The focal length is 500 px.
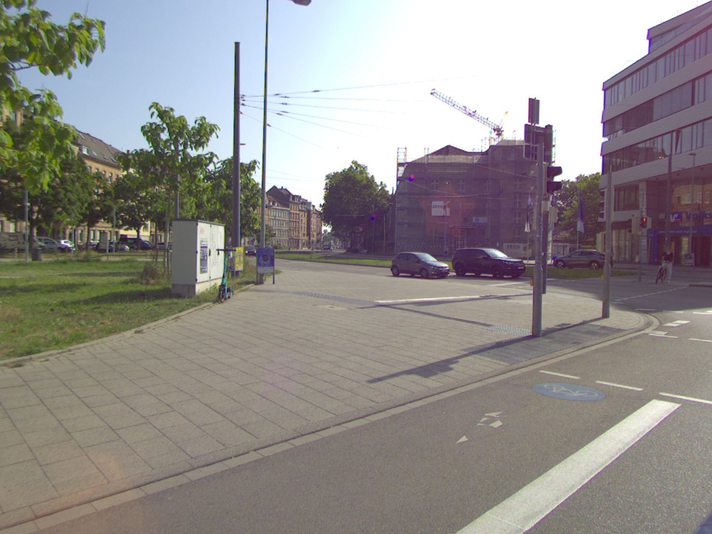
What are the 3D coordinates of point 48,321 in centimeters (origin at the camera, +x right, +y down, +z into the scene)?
(-492, 84, 782)

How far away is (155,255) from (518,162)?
199ft

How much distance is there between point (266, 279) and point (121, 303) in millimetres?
8842

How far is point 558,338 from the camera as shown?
922 cm

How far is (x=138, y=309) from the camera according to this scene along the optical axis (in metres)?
9.33

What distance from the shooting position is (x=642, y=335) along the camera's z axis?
9.91 m

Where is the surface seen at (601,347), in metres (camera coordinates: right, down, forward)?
(4.06, 1.28, 8.63)

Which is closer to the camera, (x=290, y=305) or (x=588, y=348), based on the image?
(x=588, y=348)

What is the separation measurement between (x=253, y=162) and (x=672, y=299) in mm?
18681

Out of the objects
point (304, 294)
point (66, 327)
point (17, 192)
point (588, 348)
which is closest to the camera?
point (66, 327)

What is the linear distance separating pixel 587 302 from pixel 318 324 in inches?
403

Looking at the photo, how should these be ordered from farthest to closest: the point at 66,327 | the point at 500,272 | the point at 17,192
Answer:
the point at 17,192 → the point at 500,272 → the point at 66,327

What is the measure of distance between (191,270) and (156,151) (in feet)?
17.2

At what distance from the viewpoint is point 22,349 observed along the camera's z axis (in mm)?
5861

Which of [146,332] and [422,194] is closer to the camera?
[146,332]

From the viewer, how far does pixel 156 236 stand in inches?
649

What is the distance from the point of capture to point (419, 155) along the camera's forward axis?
6878 centimetres

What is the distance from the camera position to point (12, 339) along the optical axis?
250 inches

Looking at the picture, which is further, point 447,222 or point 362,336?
point 447,222

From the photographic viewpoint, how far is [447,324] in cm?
982

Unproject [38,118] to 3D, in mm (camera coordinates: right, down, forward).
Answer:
(-4310, -1937, 6580)

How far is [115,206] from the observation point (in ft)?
177

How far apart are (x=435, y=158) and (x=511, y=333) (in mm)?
63958
